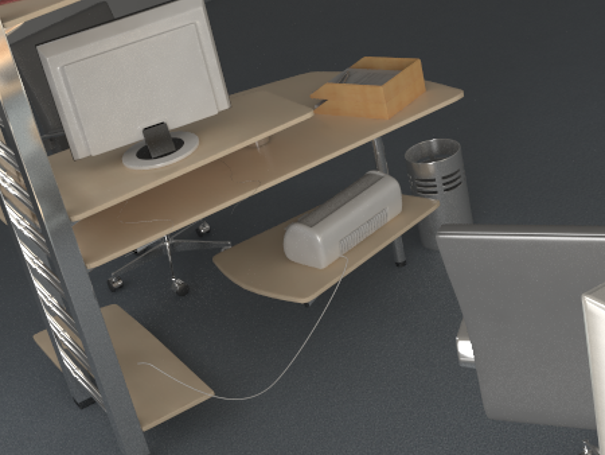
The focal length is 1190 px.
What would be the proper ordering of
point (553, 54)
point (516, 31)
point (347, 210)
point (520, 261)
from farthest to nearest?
point (516, 31) > point (553, 54) > point (347, 210) > point (520, 261)

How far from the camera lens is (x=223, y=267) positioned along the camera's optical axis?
423cm

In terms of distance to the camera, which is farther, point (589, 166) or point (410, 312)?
point (589, 166)

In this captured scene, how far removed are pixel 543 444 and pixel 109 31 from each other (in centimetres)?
174

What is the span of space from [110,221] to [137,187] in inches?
10.5

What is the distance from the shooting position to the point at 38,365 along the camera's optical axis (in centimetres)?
446

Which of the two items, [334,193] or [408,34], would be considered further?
[408,34]

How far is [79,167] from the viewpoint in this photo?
3703mm

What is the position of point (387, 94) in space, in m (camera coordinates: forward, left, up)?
(3.89, -0.27, 0.42)

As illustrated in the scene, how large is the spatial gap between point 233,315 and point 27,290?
3.54ft

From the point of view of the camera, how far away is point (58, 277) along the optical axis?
3.70 m

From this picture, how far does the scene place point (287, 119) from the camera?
368 centimetres

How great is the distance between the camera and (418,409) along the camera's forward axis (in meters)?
3.72

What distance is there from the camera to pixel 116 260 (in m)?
5.11

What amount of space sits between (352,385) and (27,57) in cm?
183

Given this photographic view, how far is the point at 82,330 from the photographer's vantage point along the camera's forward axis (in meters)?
3.50

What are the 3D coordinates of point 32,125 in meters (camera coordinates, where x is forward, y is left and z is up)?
(3.24, 0.74, 0.28)

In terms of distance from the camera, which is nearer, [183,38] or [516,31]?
[183,38]

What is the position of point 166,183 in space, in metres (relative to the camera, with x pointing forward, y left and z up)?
(3.85, 0.44, 0.14)

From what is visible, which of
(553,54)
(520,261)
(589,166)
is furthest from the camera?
(553,54)

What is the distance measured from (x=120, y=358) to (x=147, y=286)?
77 cm

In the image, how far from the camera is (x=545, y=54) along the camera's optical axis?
6.12 meters

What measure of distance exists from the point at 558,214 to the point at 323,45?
8.95 ft
